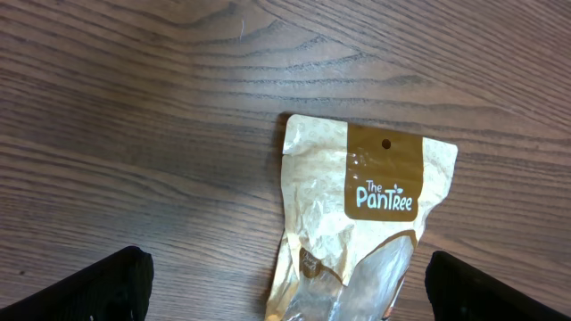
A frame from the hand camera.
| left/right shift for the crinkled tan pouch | Right 5.7 cm. |
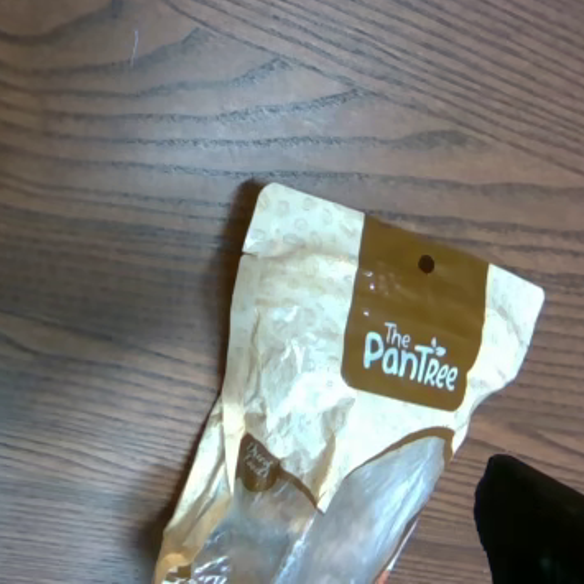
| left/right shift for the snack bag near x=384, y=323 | Right 6.4 cm. |
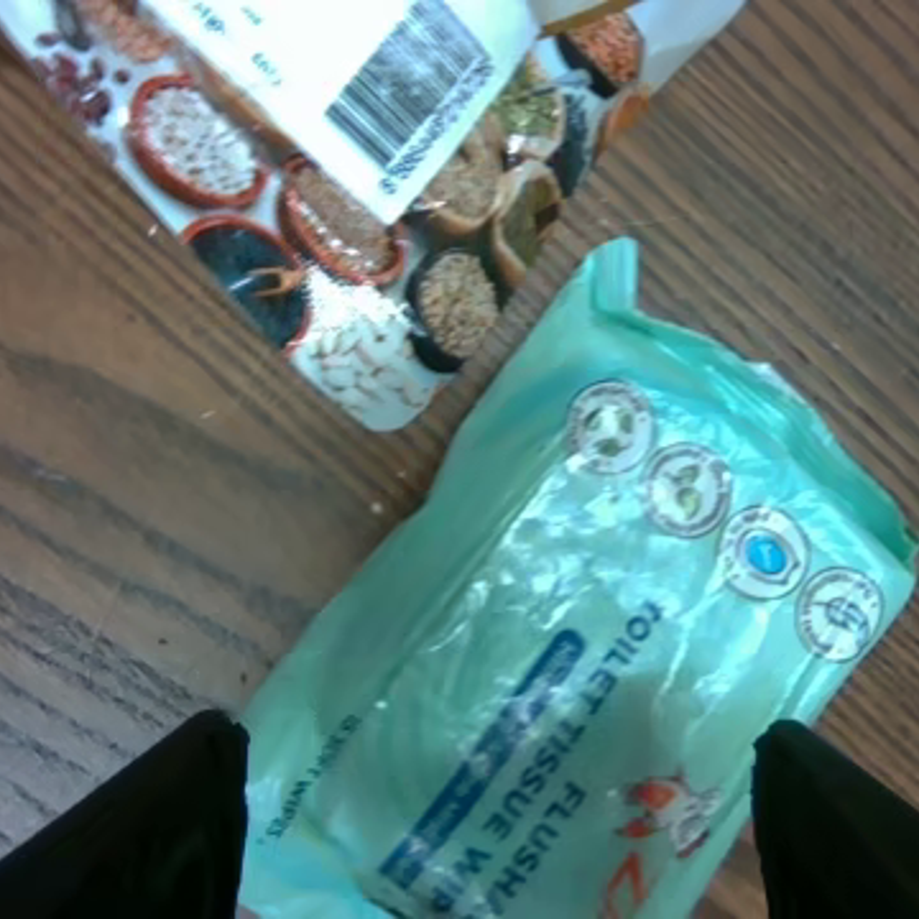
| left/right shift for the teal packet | Right 1.6 cm. |
